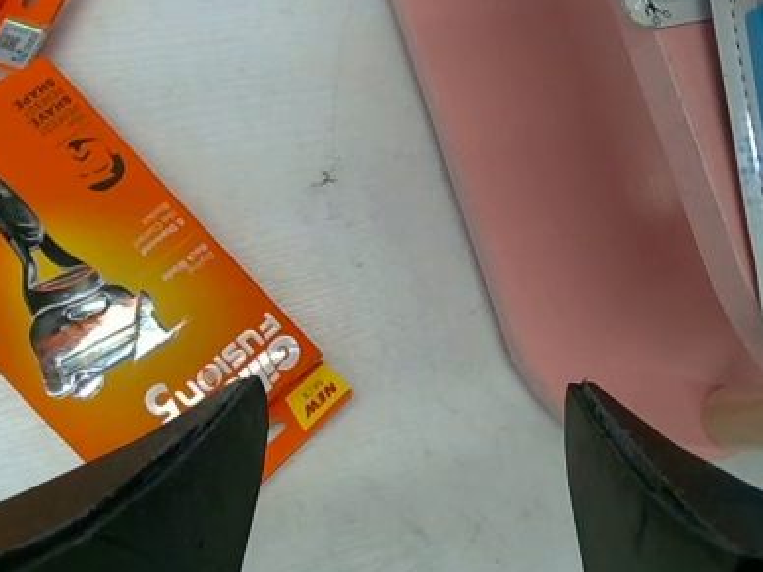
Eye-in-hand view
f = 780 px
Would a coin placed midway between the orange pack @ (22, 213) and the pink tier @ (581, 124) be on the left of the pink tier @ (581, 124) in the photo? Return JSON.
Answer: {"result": "yes"}
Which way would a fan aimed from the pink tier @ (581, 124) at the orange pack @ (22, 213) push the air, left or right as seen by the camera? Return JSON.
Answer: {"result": "left"}
